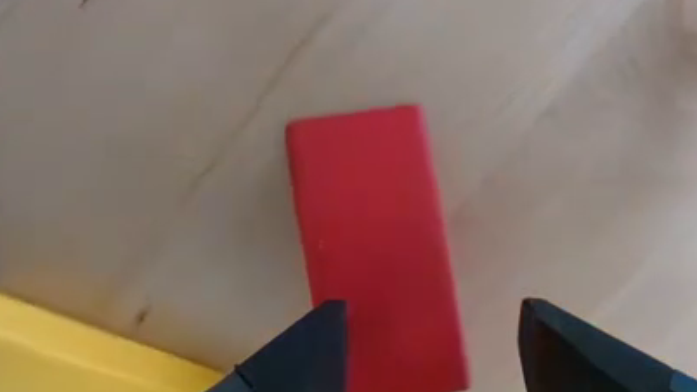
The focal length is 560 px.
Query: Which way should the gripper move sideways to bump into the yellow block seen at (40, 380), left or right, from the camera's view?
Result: left
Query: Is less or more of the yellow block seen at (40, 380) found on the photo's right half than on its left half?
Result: less
